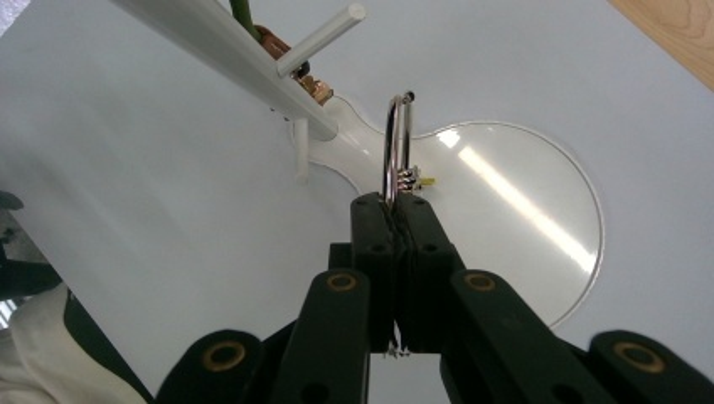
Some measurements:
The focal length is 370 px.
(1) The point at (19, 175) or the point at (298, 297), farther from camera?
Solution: point at (19, 175)
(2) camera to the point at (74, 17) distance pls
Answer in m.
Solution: 0.348
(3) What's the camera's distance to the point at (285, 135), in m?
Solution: 0.311
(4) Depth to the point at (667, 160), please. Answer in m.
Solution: 0.259
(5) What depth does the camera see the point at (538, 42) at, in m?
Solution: 0.275
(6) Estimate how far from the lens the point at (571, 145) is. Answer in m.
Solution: 0.270
